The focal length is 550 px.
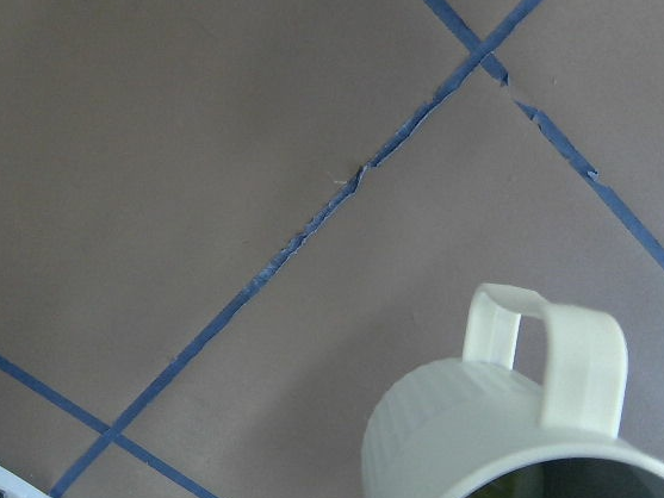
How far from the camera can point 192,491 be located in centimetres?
45.6

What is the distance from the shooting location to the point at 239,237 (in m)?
0.391

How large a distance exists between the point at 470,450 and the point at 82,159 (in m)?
0.318

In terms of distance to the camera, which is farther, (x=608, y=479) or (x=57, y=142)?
(x=57, y=142)

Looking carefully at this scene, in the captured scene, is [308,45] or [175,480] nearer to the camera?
[308,45]

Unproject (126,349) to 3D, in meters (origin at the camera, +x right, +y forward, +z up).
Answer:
(-0.152, 0.412, -0.075)

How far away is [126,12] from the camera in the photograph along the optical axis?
34.1cm

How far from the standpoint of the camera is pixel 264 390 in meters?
0.432

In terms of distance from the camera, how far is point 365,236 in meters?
0.398

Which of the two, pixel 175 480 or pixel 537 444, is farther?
pixel 175 480

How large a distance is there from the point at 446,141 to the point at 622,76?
0.127 meters

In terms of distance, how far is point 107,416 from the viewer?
1.408 feet

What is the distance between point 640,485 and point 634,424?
345mm

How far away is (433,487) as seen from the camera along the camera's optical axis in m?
0.141

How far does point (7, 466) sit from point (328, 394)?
258mm

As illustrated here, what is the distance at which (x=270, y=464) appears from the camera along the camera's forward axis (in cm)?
45.4

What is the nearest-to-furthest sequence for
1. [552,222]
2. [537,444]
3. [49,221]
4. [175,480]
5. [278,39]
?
[537,444] < [278,39] < [49,221] < [552,222] < [175,480]

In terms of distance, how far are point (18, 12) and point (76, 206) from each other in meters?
0.123

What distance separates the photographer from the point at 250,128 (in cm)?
36.8

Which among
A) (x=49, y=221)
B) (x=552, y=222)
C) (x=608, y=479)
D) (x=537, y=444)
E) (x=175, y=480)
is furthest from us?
(x=175, y=480)

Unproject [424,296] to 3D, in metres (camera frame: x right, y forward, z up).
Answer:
(0.070, 0.416, -0.035)

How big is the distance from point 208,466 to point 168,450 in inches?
1.35

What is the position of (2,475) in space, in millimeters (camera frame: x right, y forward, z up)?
(-256, 432, -177)
